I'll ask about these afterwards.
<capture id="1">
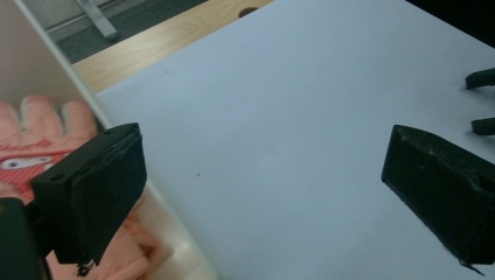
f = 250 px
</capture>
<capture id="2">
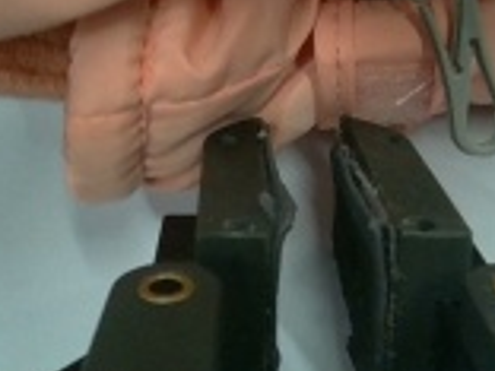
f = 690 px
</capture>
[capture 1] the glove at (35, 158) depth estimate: 20.9 centimetres
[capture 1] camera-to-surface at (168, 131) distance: 30.3 centimetres
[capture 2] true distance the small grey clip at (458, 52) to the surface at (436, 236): 5.2 centimetres
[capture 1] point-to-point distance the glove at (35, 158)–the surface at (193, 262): 16.1 centimetres
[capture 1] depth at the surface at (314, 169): 28.4 centimetres
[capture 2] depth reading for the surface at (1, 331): 13.4 centimetres
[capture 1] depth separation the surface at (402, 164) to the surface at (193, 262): 14.6 centimetres
